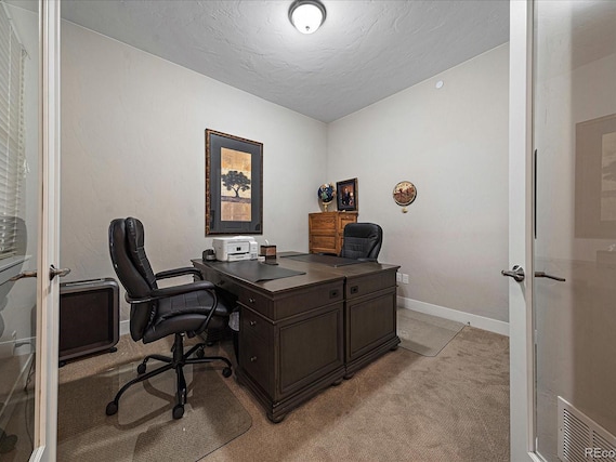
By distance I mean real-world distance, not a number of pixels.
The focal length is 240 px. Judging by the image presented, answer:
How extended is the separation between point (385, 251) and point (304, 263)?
168 centimetres

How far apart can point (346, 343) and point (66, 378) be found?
2.10 m

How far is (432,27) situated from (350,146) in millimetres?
1863

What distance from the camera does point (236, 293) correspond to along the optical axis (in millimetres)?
1714

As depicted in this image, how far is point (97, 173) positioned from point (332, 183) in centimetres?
316

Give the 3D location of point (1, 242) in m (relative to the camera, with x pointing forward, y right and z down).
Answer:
(0.76, -0.98, 0.04)

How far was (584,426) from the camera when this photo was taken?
807 mm

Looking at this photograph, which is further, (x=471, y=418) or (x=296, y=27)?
(x=296, y=27)

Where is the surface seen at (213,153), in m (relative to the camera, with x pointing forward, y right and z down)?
(2.99, -1.19, -0.98)

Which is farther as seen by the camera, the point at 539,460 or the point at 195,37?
the point at 195,37

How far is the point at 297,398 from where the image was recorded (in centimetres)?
147

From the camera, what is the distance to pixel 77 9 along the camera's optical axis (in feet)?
6.70

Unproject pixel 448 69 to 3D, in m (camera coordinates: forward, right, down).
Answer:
(2.82, 1.68, -1.92)

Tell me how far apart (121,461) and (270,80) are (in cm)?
360

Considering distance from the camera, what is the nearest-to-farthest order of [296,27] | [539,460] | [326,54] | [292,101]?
1. [539,460]
2. [296,27]
3. [326,54]
4. [292,101]

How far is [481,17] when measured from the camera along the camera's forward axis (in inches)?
82.5

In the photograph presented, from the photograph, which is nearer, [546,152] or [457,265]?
[546,152]

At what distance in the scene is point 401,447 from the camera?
4.07 ft

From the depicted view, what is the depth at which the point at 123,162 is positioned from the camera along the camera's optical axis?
2.45 meters

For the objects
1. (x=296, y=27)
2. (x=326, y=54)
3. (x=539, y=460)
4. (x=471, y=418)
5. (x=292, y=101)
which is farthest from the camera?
(x=292, y=101)

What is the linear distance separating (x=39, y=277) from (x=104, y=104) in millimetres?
2264

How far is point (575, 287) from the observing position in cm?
87

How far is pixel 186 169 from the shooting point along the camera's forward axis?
2.82m
